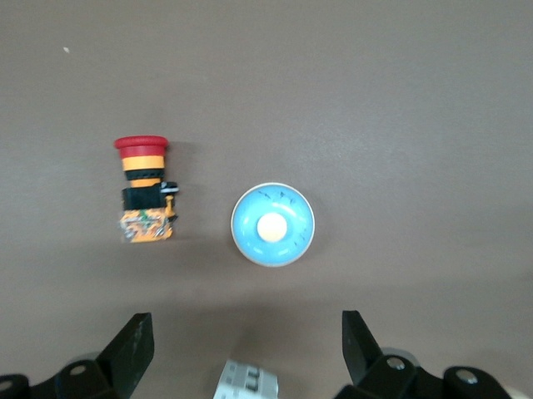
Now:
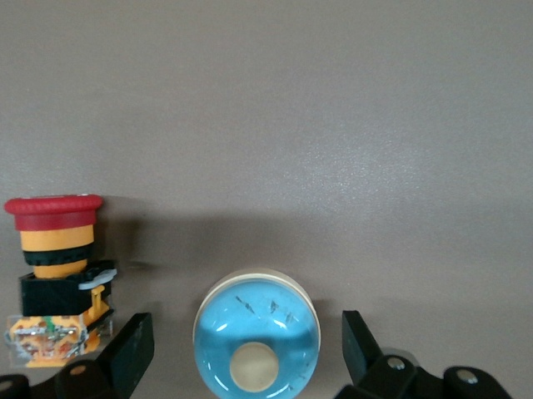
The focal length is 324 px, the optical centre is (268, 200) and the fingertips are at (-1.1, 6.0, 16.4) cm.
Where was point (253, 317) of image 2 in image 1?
[270, 200]
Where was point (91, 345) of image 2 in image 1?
[168, 231]
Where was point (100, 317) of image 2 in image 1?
[171, 216]
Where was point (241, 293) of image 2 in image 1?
[262, 189]
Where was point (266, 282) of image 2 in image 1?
[278, 185]
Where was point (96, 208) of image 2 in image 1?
[165, 145]
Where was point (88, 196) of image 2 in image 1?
[160, 137]
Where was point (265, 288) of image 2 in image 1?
[277, 187]
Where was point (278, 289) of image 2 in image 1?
[286, 189]
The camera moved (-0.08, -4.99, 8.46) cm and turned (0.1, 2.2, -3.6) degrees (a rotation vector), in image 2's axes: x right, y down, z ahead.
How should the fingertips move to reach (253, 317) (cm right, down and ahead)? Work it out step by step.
Match in image 1: (270, 200)
Lens distortion: small
With the camera's turn undone = (270, 200) rotated by (-0.1, -2.2, 3.6) degrees = (258, 200)
Parallax in y = 200 - 317 = -117 px
Pixels from centre = 200 - 200 = 0 px
Depth = (focal length × move down - pixels from centre × move ahead) / parallax = (324 × (-4.99) - 0 × 8.46) / (-117) = (-1616.76 - 0) / (-117) = -1616.76 / (-117) = 13.8 cm
Right of the camera = (x - centre x) × depth / focal length = (253 - 268) × 13.8 / 324 = -0.6 cm
Down from the camera = (y - centre y) × depth / focal length = (317 - 200) × 13.8 / 324 = 5.0 cm
Offset = (right, down, depth) - fingertips = (-0.6, 5.0, 13.8) - (-1.1, 6.0, 16.4) = (0.5, -1.0, -2.6) cm
If I closed now, would that point be between the fingertips? maybe
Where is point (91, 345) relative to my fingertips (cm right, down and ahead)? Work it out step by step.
Match in image 1: (168, 231)
Lens distortion: small
With the camera's turn undone = (168, 231) rotated by (-0.1, -2.2, 3.6) degrees = (152, 225)
Parallax in y = 225 - 345 = -120 px
Pixels from centre = 225 - 200 = 25 px
Depth = (focal length × move down - pixels from centre × move ahead) / parallax = (324 × (-4.99) - 25 × 8.46) / (-120) = (-1616.76 - 211.5) / (-120) = -1828.26 / (-120) = 15.2 cm
Right of the camera = (x - centre x) × depth / focal length = (91 - 268) × 15.2 / 324 = -8.3 cm
Down from the camera = (y - centre y) × depth / focal length = (345 - 200) × 15.2 / 324 = 6.8 cm
Offset = (right, down, depth) - fingertips = (-8.3, 6.8, 15.2) - (-1.1, 6.0, 16.4) = (-7.2, 0.8, -1.2) cm
If I closed now, would that point be between the fingertips? no
